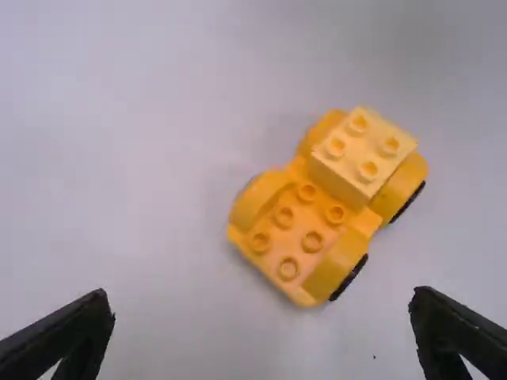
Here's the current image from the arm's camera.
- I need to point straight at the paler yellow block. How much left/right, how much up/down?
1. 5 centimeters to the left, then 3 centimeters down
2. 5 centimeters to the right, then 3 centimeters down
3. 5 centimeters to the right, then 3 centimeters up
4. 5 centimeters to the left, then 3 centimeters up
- 3
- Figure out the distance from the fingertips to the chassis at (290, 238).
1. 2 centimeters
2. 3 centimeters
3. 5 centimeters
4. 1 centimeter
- 3
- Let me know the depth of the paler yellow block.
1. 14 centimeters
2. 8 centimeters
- 1
